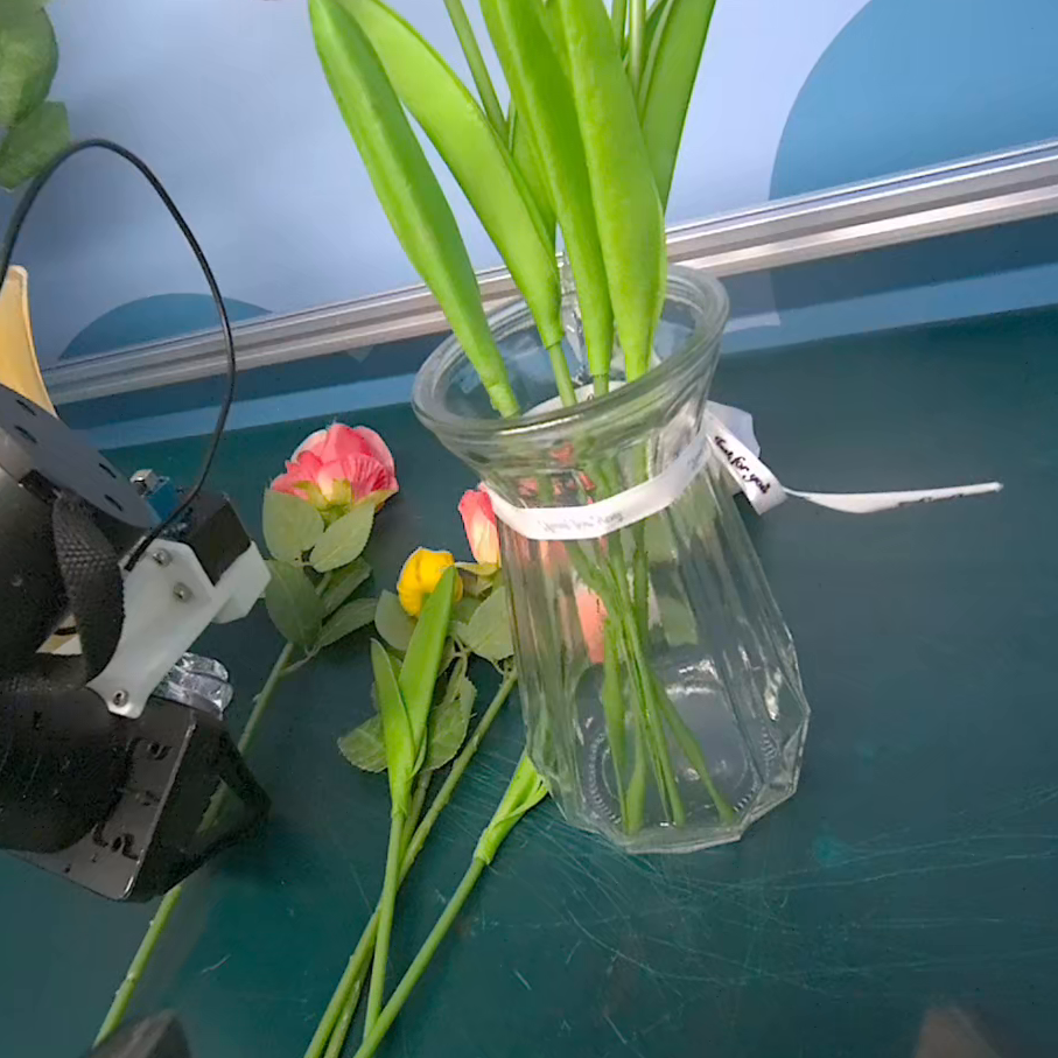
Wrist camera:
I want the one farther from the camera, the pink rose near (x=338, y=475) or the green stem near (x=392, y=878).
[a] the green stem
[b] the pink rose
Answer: [b]
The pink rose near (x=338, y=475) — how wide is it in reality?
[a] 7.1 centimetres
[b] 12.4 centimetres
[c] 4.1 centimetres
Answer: [a]
